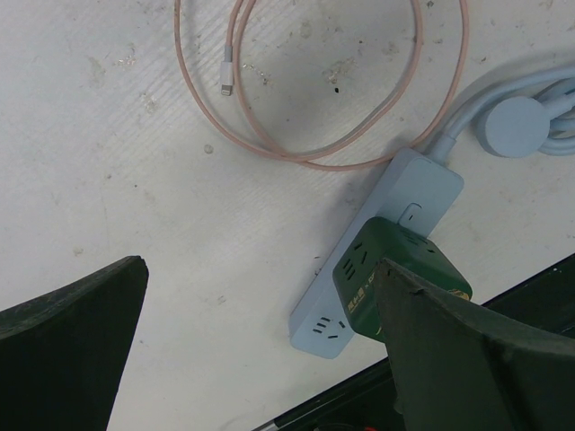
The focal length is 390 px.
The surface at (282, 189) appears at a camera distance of 11.2 inches.
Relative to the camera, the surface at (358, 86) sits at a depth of 10.1 inches.
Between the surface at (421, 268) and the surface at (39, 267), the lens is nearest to the surface at (421, 268).
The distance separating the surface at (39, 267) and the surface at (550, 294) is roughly 16.5 inches.
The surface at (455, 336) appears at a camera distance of 3.3 inches.
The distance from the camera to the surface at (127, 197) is 11.1 inches.
